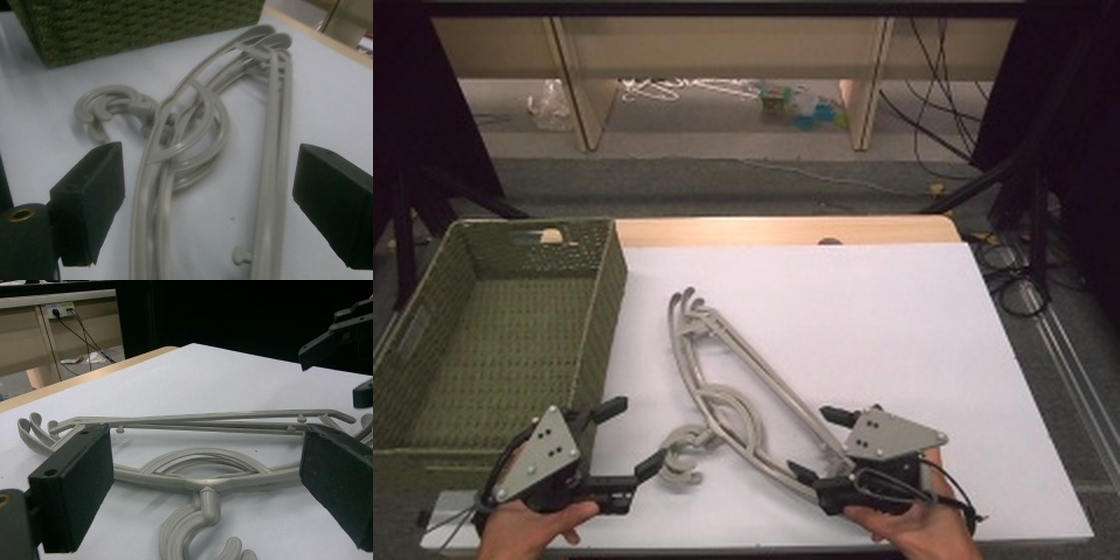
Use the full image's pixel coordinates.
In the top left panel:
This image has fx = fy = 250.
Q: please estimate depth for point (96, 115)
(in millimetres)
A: About 247 millimetres from the camera.
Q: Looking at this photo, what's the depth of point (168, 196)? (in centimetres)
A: It's roughly 20.1 centimetres from the lens.
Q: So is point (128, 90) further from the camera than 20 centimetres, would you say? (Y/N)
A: Y.
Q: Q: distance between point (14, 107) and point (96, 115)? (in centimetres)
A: It comes to 8.9 centimetres.
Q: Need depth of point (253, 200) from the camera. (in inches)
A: I'd say 8.6 inches.
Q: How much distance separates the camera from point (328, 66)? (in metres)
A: It's 0.390 metres away.
